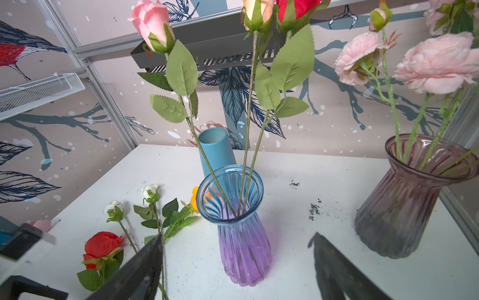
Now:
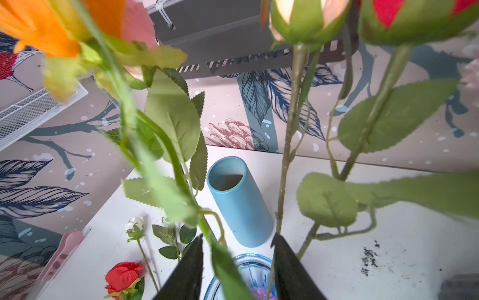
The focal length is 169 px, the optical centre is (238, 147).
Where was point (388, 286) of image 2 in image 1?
[326, 224]
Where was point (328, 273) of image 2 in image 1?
[286, 222]
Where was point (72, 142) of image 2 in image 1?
[55, 133]
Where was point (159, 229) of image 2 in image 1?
[140, 209]
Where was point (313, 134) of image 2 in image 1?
[276, 132]
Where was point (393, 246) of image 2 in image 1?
[329, 201]
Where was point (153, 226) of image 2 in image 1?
[134, 206]
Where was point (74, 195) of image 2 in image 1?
[45, 187]
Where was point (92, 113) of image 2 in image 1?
[80, 110]
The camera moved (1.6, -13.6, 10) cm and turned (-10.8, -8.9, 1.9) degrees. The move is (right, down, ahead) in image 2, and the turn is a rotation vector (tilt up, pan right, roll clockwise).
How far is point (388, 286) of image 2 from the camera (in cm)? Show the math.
Same point in image 1: (326, 224)
Lens distortion: small, but non-square pixels can throw off triangulation
Estimated depth ≈ 29.1 cm
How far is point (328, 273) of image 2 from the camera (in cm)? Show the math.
Same point in image 1: (286, 222)
Lens distortion: small, but non-square pixels can throw off triangulation
Estimated depth ≈ 32.5 cm
